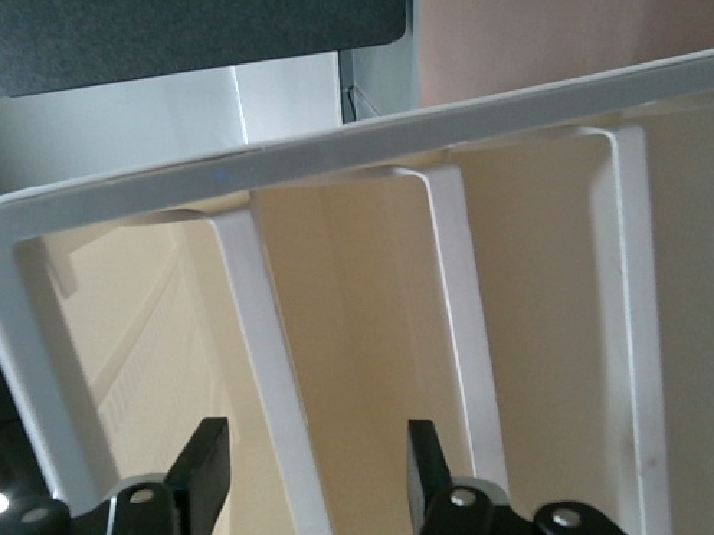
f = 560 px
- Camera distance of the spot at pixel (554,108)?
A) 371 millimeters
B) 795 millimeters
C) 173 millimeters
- C
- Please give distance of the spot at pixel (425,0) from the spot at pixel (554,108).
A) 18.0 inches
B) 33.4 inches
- A
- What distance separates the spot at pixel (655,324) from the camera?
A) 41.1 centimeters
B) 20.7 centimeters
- B
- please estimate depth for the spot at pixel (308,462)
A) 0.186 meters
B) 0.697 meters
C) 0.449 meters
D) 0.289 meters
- A
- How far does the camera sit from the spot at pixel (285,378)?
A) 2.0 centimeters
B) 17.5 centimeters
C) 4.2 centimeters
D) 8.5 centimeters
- B
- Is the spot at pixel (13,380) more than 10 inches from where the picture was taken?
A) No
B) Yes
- A
